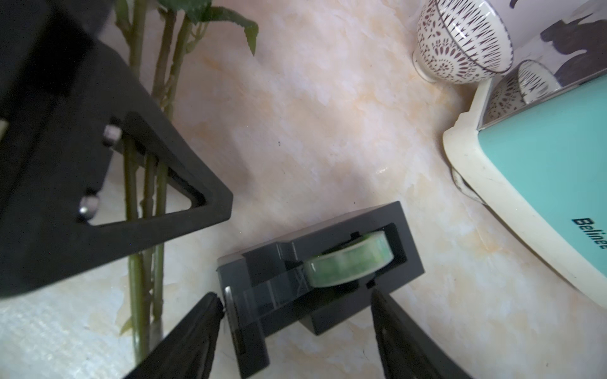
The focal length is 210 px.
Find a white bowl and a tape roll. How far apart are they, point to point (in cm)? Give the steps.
White bowl: pixel (477, 30), depth ≈ 26.3 cm
Tape roll: pixel (342, 266), depth ≈ 10.3 cm
Difference across the image ≈ 29.5 cm
Depth difference = 26.3 − 10.3 = 16.0 cm
Distance = √(difference across the image² + depth difference²) = √(29.5² + 16.0²) = 33.6 cm
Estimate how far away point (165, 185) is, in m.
0.10
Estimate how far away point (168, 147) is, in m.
0.08
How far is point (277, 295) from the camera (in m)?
0.10
